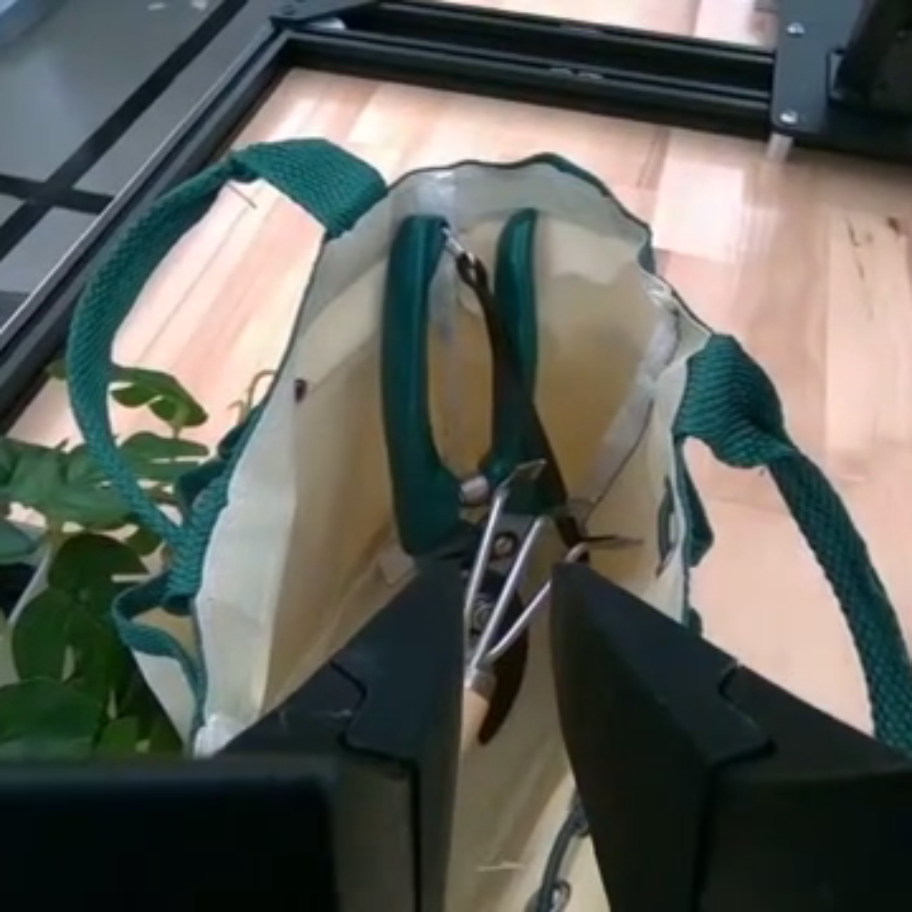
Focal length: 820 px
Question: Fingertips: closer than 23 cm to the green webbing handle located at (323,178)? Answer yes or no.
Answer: Yes.

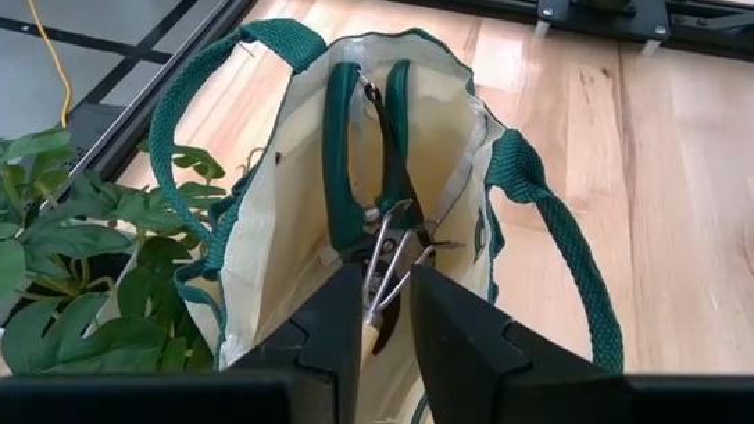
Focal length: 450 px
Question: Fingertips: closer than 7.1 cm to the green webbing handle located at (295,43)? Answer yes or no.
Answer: No.

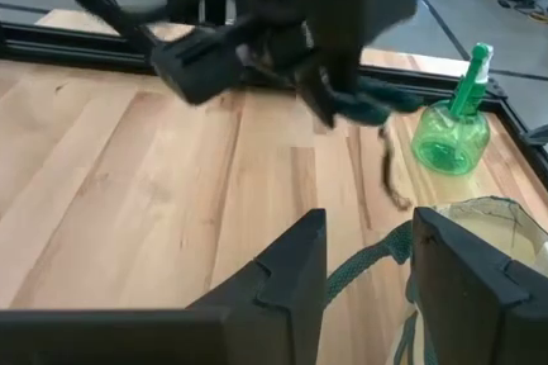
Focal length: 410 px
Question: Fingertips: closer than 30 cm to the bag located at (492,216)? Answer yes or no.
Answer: Yes.

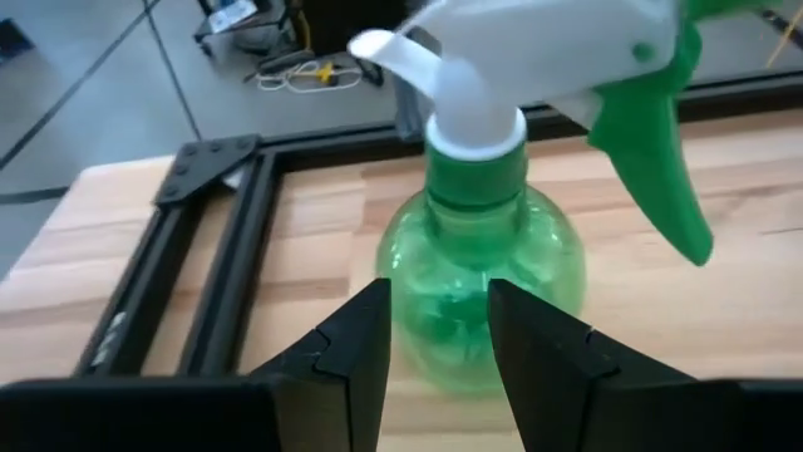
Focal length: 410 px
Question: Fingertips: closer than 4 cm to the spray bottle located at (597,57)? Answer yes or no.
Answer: No.

